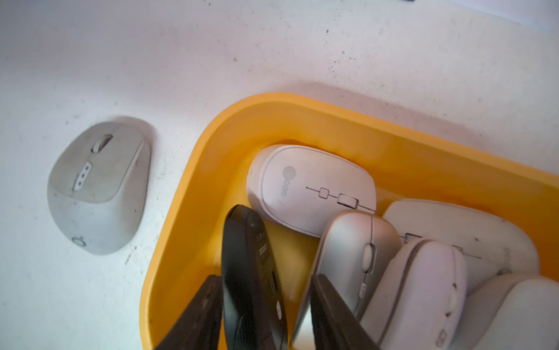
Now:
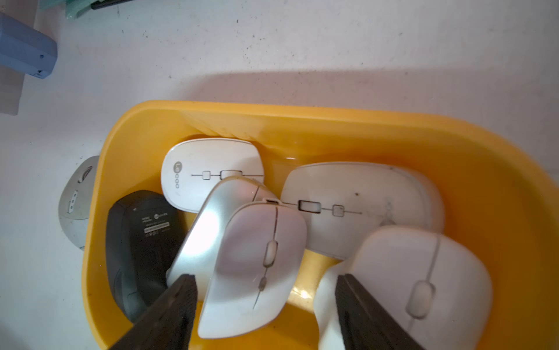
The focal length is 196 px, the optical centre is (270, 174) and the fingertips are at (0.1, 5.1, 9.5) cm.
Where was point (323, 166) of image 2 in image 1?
[434, 205]
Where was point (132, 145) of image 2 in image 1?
[227, 136]
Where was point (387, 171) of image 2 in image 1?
[501, 223]
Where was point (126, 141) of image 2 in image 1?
[226, 130]
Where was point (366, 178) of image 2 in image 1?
[482, 226]
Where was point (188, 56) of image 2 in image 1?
[263, 45]
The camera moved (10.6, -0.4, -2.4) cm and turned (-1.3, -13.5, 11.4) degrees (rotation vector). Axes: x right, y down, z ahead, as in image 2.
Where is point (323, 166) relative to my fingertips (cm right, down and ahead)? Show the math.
In image 1: (434, 205)
Lens distortion: small
Corrected for the turn = (434, 205) rotated by (1.3, 13.5, -11.4) degrees = (537, 161)
Shift in x = 537 - 323 = 214 px
Pixels from centre = 537 - 270 = 267 px
Depth = (focal length * move right - pixels from centre * move ahead) / shift = (196 * 10.6 - 267 * (-2.4)) / 214 = (2077.6 - (-640.8)) / 214 = 2718.4 / 214 = 12.7 cm
Right of the camera = (x - centre x) * depth / focal length = (323 - 270) * 12.7 / 196 = 3.4 cm
Down from the camera = (y - centre y) * depth / focal length = (166 - 174) * 12.7 / 196 = -0.5 cm
From the fingertips = (right, down, depth) - fingertips = (3.4, -0.5, 12.7) - (0.1, 5.1, 9.5) = (3.3, -5.6, 3.2) cm
Between the fingers? no
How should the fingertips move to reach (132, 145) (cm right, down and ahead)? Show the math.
In image 1: (227, 136)
Lens distortion: small
Corrected for the turn = (227, 136) rotated by (1.3, 13.5, -11.4) degrees = (267, 137)
Shift in x = 267 - 132 = 135 px
Pixels from centre = 267 - 270 = -3 px
Depth = (focal length * move right - pixels from centre * move ahead) / shift = (196 * 10.6 - (-3) * (-2.4)) / 135 = (2077.6 - 7.2) / 135 = 2070.4 / 135 = 15.3 cm
Right of the camera ~ -10.8 cm
Down from the camera ~ -2.1 cm
From the fingertips = (right, down, depth) - fingertips = (-10.8, -2.1, 15.3) - (0.1, 5.1, 9.5) = (-10.9, -7.2, 5.8) cm
Between the fingers? no
